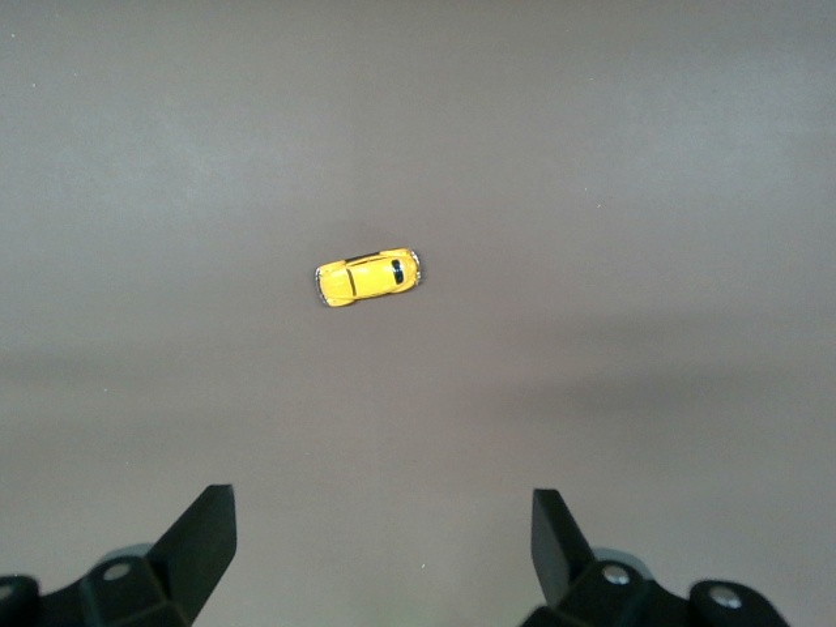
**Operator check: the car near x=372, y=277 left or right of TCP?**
Pretty sure it's left.

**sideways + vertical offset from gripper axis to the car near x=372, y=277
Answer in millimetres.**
Move 36 millimetres to the left and 57 millimetres up.

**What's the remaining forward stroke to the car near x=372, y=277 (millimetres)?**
About 372 millimetres.

